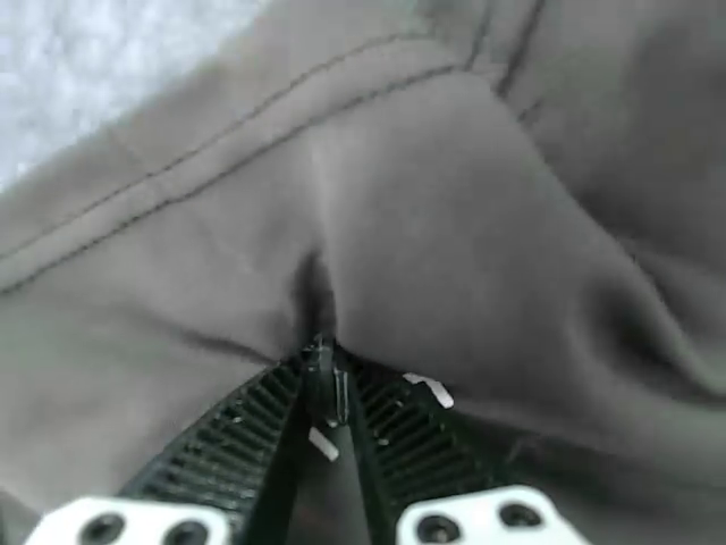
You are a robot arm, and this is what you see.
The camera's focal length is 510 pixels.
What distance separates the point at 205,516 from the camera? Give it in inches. Approximately 2.9 inches
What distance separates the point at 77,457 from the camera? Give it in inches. Approximately 5.0 inches
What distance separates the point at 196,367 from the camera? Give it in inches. Approximately 4.7 inches
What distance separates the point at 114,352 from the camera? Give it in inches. Approximately 4.6 inches
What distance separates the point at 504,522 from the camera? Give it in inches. Approximately 2.9 inches
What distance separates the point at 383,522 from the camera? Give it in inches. Approximately 3.1 inches
